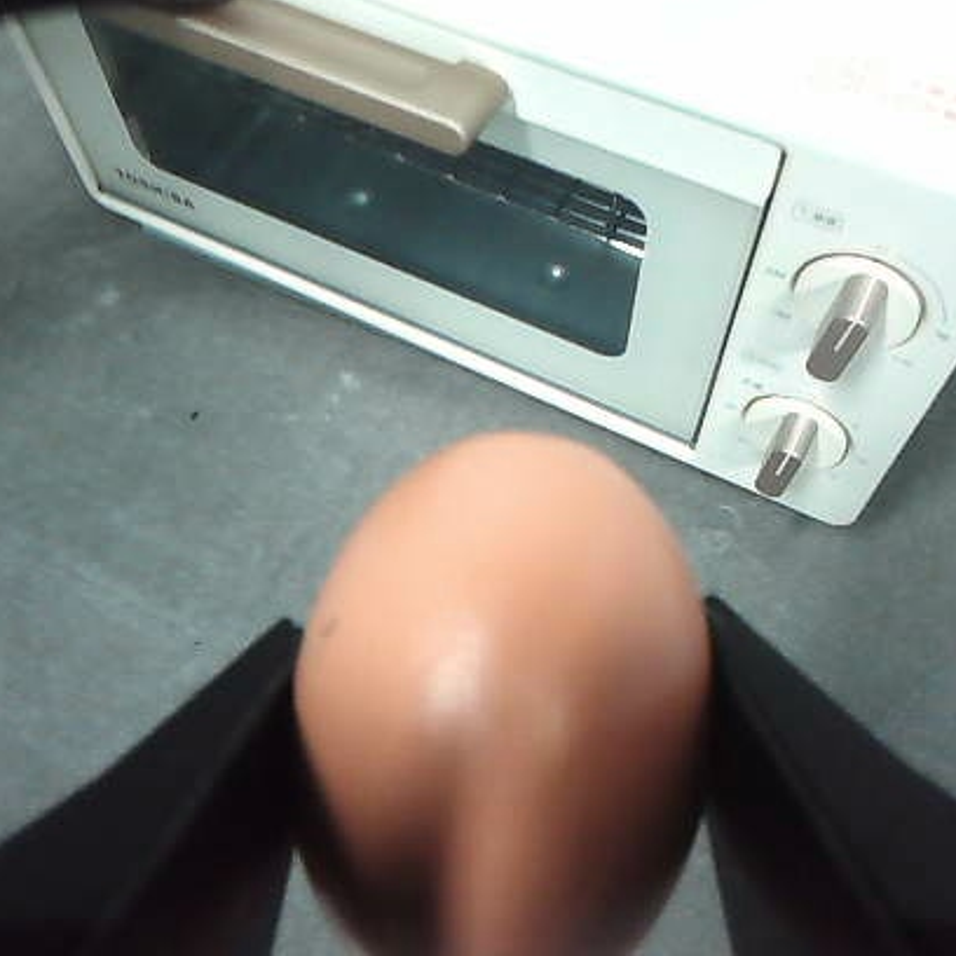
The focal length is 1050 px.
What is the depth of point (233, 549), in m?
0.425
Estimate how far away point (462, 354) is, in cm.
44.0
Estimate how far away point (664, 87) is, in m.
0.278
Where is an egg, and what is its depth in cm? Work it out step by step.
Location: (504, 668)
Edges: (294, 694), (706, 694)
Size in pixels = 706 - 294 = 412 px
Real size ≈ 3.9 cm
Depth = focal length * real size / size in pixels = 1050 * 3.9 / 412 = 9.9 cm
